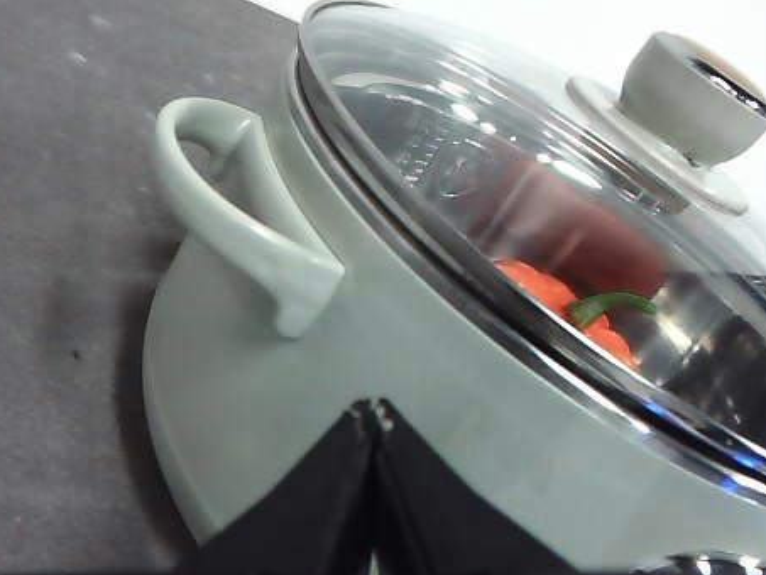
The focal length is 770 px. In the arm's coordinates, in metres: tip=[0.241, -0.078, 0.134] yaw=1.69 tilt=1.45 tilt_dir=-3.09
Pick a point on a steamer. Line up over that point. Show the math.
Steamer: at (393, 345)
Going straight down, the gripper lands: below the picture
Offset right in the picture ≈ 0.012 m
Offset up in the picture ≈ 0.048 m
Picture right, in the arm's axes = (cos(yaw), sin(yaw)) = (cos(1.69), sin(1.69)) = (-0.119, 0.993)
Picture up, in the arm's axes = (-sin(yaw), cos(yaw)) = (-0.993, -0.119)
Move = offset right × picture right + offset up × picture up = 0.012 × (-0.119, 0.993) + 0.048 × (-0.993, -0.119) = (-0.049, 0.006) m
Target = tip + move = (0.241, -0.078) + (-0.049, 0.006) = (0.192, -0.072) m
Distance to move = √((-0.049)² + 0.006²) = 0.049 m
Lined up before moving (within 0.02 m)? 0.049 ≥ 0.02, so no
